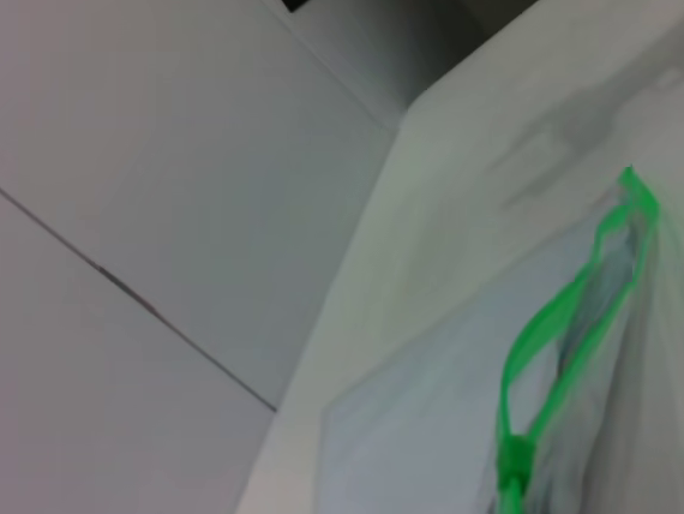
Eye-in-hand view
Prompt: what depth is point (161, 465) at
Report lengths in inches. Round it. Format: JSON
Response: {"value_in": 18}

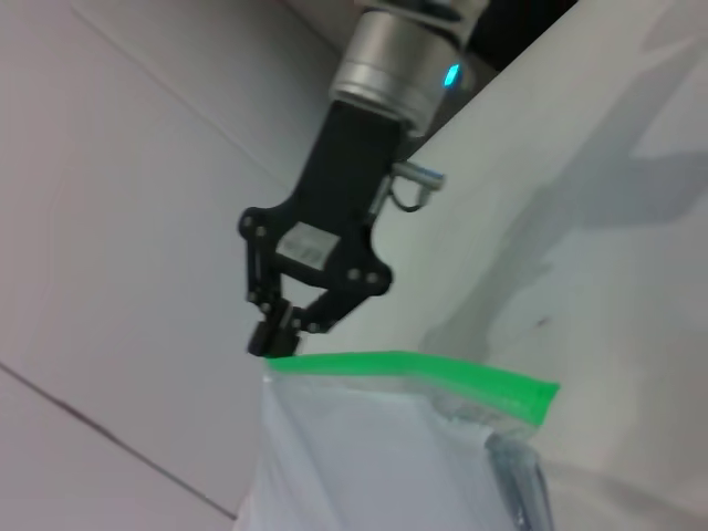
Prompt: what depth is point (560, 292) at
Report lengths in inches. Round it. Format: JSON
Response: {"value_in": 15}

